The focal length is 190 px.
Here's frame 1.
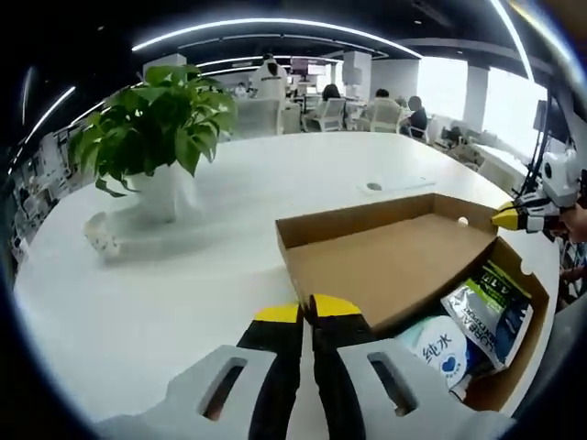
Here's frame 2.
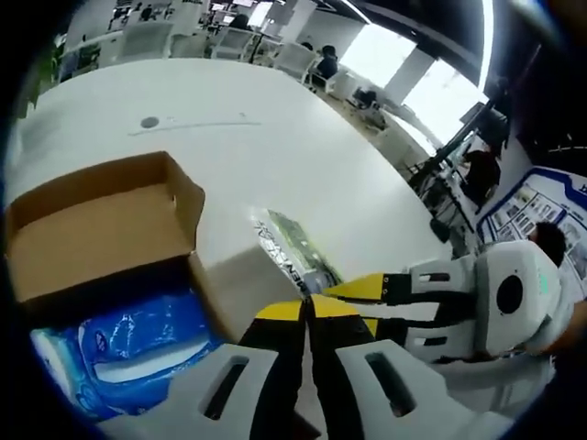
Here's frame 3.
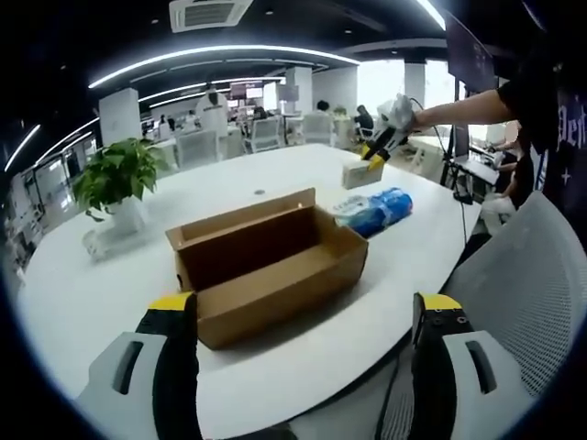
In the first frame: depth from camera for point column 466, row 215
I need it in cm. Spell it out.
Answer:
Twenty-four centimetres.
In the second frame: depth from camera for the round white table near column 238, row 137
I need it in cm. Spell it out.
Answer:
Thirty-three centimetres.
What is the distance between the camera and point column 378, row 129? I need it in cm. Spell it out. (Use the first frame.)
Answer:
Two hundred fifty-three centimetres.
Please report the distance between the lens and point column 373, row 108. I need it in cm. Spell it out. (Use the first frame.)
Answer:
Two hundred thirty-eight centimetres.
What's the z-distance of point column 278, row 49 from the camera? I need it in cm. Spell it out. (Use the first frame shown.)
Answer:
Four hundred forty-four centimetres.
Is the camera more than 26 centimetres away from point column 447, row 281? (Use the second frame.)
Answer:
No.
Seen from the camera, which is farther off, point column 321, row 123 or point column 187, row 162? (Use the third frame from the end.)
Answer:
Point column 321, row 123.
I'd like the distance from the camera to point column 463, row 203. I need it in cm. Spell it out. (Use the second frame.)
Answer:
Fifty-nine centimetres.
